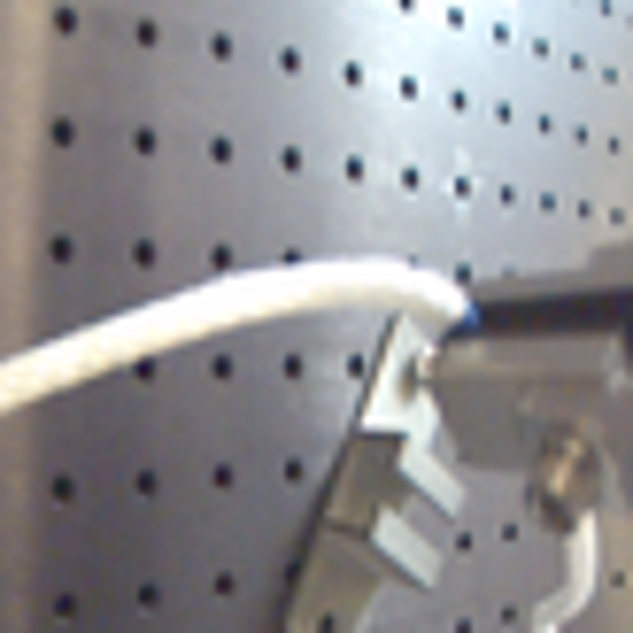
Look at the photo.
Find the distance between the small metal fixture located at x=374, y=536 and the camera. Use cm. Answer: The small metal fixture located at x=374, y=536 sits about 23.4 cm away.
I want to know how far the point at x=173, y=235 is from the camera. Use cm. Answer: Somewhere near 23.2 cm.
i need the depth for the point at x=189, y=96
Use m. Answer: Approximately 0.236 m.
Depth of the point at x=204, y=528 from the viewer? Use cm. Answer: Somewhere near 23.4 cm.
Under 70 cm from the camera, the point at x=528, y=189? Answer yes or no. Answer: yes
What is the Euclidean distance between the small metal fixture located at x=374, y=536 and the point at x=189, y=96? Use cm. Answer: About 11.2 cm apart.
